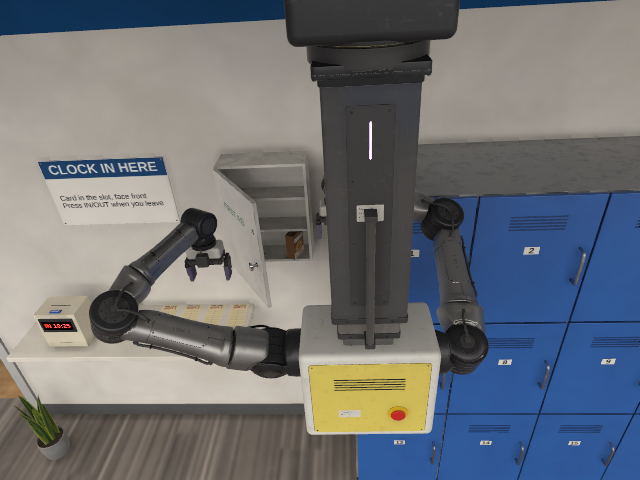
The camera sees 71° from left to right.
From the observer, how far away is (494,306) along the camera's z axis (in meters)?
1.654

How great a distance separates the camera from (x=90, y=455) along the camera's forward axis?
103.52 inches

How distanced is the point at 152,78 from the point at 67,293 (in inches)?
49.90

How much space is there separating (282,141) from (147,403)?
1936mm

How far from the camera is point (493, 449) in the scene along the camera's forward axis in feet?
6.973

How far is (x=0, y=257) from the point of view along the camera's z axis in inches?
87.37

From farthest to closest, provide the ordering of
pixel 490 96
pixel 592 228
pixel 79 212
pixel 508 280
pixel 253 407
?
pixel 253 407 > pixel 79 212 > pixel 490 96 > pixel 508 280 > pixel 592 228

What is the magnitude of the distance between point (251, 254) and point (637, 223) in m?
1.298

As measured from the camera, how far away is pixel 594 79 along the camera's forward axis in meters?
1.656

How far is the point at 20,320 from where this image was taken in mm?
2448

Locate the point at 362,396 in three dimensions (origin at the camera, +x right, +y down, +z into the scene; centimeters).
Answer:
(9.5, 34.9, 100.7)

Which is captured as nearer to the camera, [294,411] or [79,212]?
[79,212]

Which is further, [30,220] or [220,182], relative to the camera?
[30,220]

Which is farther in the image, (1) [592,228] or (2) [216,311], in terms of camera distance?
(2) [216,311]

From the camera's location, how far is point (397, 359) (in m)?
0.944

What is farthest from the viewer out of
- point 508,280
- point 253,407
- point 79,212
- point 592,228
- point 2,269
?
point 253,407

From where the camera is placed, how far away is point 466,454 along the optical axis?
2.156 meters

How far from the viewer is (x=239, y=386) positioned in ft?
8.758

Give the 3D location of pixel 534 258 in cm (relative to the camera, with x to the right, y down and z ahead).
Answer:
(72.8, 6.3, 153.3)

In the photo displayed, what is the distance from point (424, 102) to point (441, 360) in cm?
106.0

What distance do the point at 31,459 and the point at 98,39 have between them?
240.0cm

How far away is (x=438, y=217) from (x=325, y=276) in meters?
1.035

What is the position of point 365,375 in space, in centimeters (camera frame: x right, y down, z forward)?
(9.8, 29.1, 97.0)
